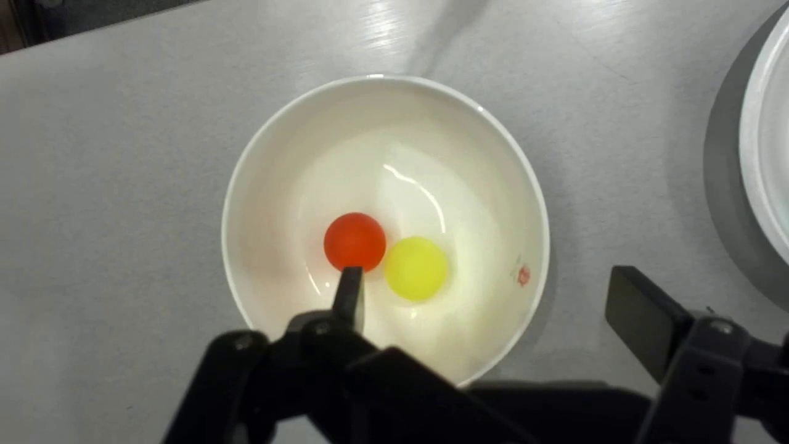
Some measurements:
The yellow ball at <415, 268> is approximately 4 cm in width.
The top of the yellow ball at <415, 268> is 2 cm above the work surface.
